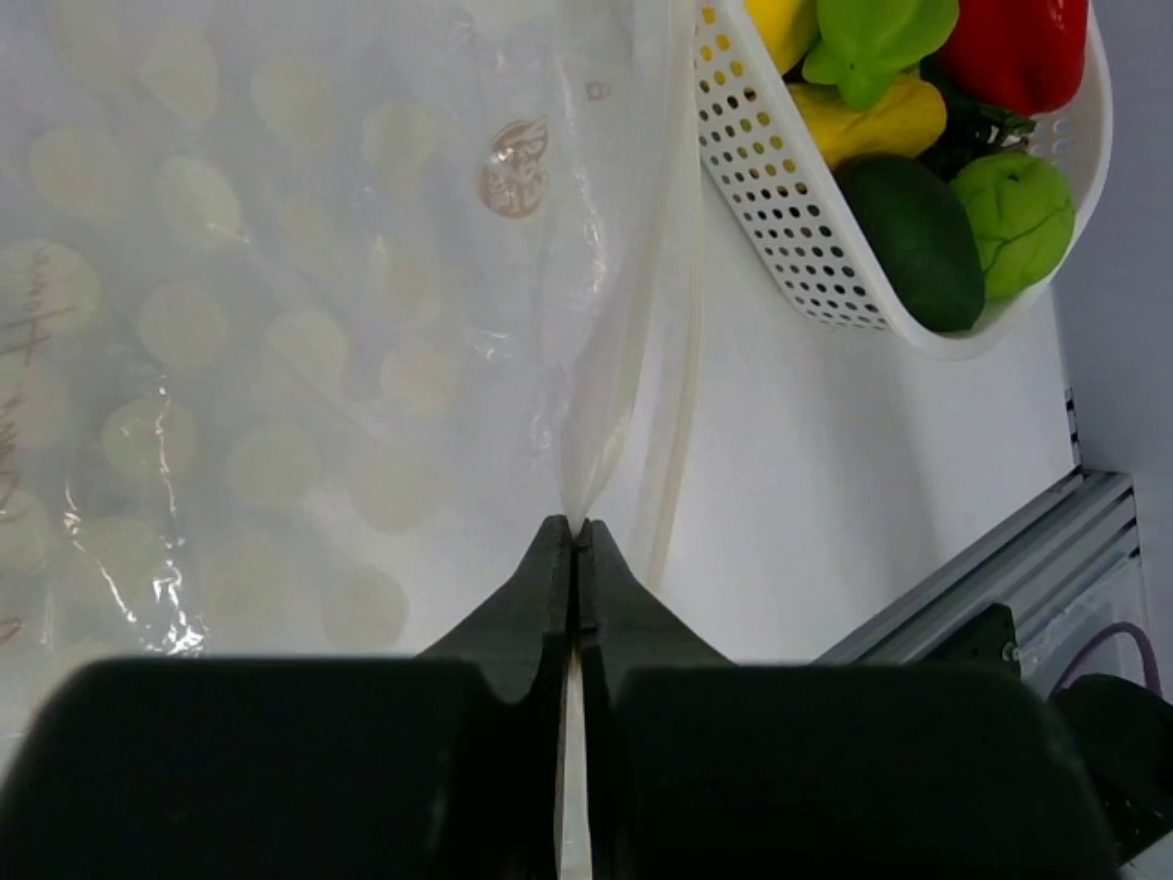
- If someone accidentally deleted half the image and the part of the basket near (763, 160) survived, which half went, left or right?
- left
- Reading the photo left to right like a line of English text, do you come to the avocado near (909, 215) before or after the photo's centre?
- after
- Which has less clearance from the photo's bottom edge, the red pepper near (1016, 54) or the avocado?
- the avocado
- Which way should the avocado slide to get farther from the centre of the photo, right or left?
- right
